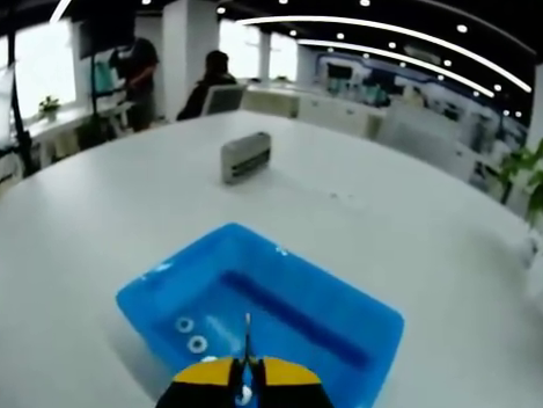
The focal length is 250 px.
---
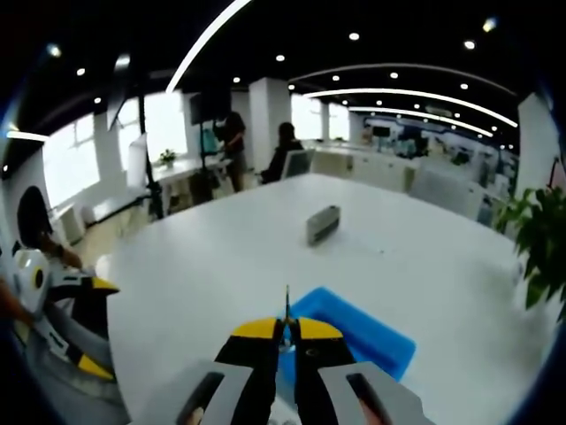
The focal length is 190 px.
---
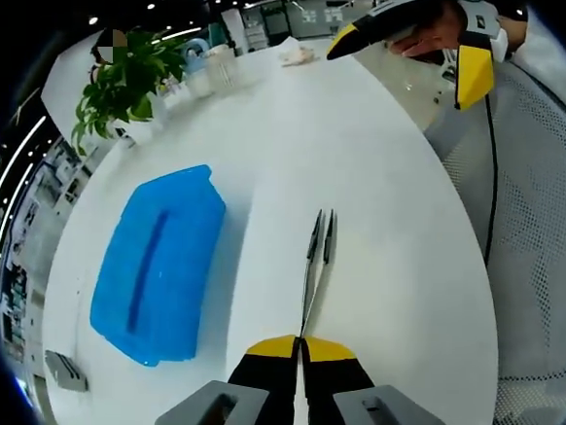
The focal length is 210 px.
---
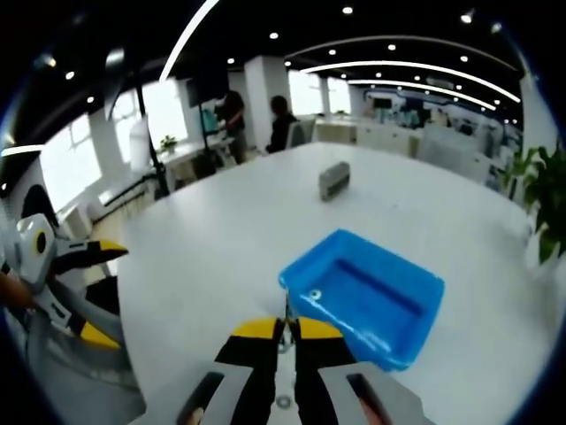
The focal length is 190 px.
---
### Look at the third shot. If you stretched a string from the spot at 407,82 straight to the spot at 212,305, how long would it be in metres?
3.150 m

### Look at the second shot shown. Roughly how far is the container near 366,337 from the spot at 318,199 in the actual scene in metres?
0.589 m

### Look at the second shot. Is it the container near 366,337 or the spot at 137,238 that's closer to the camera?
The container near 366,337

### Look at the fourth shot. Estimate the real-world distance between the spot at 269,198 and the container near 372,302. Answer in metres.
0.362 m

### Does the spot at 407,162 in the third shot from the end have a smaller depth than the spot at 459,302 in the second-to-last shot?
No

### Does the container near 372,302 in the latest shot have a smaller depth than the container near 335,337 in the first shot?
No

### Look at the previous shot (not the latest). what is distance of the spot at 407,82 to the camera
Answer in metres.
1.990 m

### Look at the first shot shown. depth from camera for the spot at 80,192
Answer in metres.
0.352 m

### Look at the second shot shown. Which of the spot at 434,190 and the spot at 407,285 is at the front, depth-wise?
The spot at 407,285

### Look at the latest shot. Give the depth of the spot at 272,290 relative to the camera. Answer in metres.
0.252 m

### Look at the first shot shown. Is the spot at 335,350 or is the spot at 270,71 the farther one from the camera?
The spot at 270,71

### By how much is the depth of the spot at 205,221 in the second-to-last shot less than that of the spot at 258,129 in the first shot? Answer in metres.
0.603 m

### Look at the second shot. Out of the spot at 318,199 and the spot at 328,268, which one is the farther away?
The spot at 318,199

